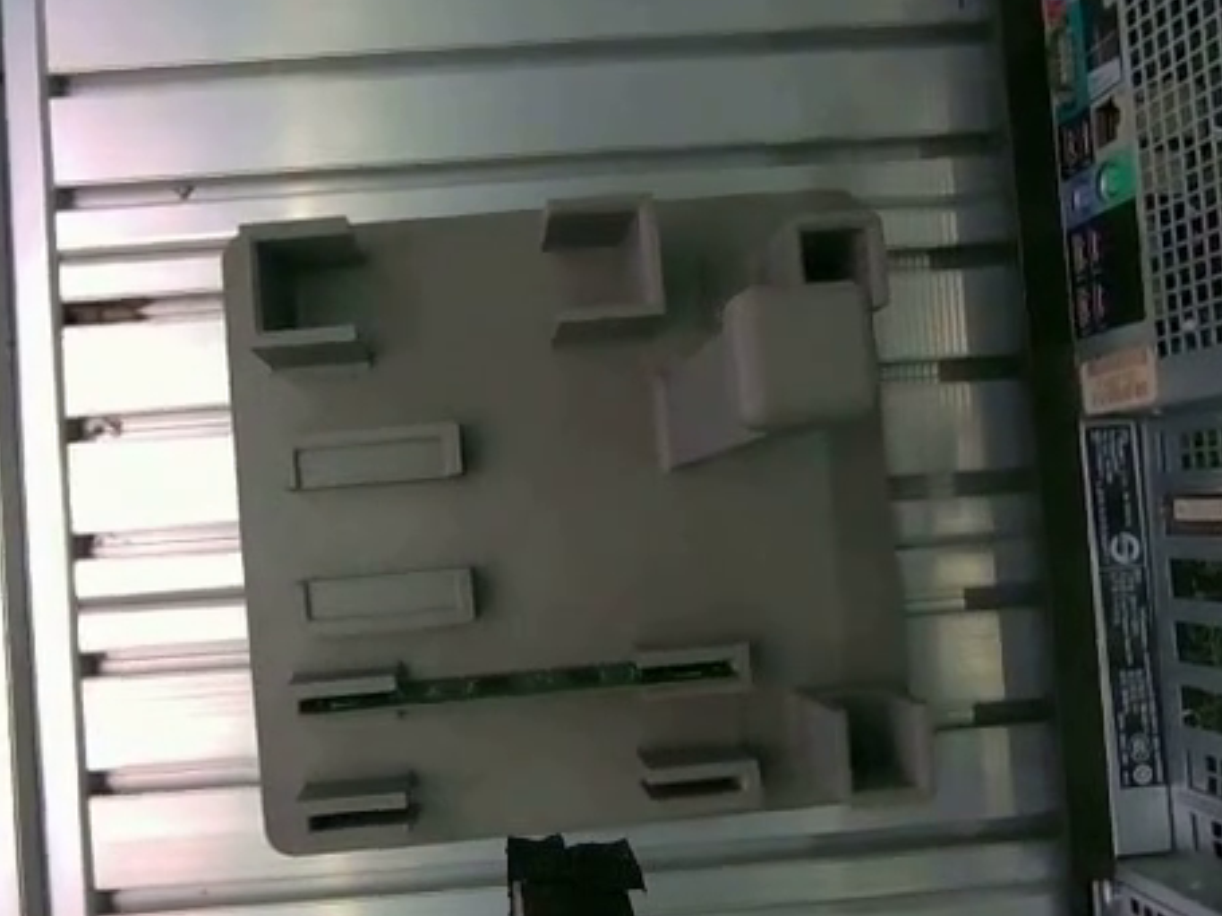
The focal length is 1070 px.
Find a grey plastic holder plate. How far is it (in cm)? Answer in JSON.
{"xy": [463, 514], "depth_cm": 35.2}
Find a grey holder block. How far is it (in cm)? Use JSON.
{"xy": [302, 267], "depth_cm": 35.3}
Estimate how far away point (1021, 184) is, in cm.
35.2
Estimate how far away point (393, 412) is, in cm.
35.3
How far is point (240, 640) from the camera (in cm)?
35.7
